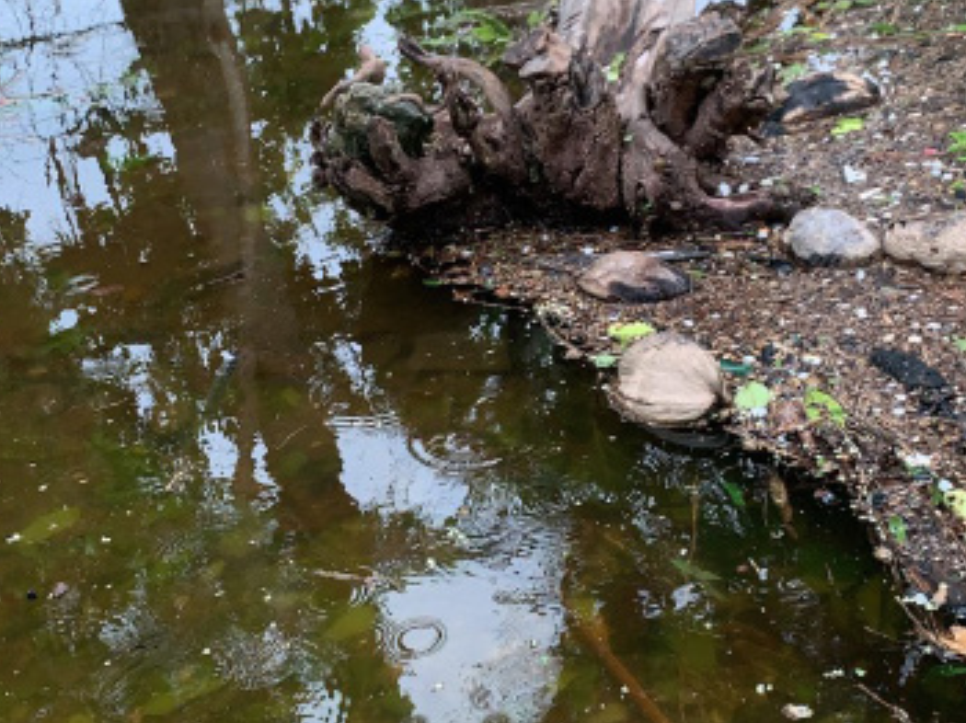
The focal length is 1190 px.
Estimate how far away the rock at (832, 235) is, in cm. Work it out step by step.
Edges: (783, 239), (880, 239)
Physical span ≈ 29.6 cm
Span in the image = 880 - 783 = 97 px
Depth = focal length * physical span / span in the image = 1190 * 29.6 / 97 = 363.1 cm
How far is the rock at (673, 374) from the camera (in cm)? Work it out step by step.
Edges: (609, 390), (724, 390)
Physical span ≈ 30.7 cm
Span in the image = 724 - 609 = 115 px
Depth = focal length * physical span / span in the image = 1190 * 30.7 / 115 = 317.7 cm
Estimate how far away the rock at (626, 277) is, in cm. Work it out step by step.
Edges: (578, 276), (689, 282)
Physical span ≈ 33.9 cm
Span in the image = sqrt((689 - 578)^2 + (282 - 276)^2) = 111 px
Depth = focal length * physical span / span in the image = 1190 * 33.9 / 111 = 363.4 cm
